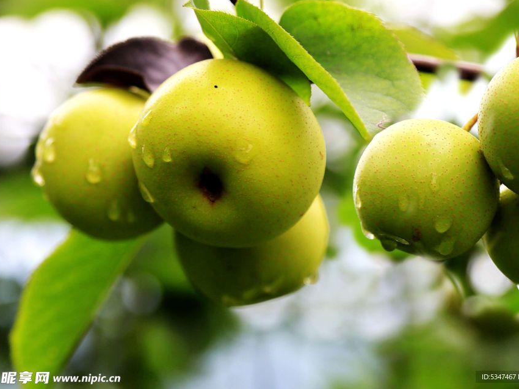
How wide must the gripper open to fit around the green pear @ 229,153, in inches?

2.8 inches

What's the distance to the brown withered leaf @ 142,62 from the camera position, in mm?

431 millimetres

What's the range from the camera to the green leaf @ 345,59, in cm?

38.4 centimetres

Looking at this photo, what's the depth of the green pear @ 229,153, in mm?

365 millimetres

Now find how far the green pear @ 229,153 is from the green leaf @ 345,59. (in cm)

5.9 centimetres

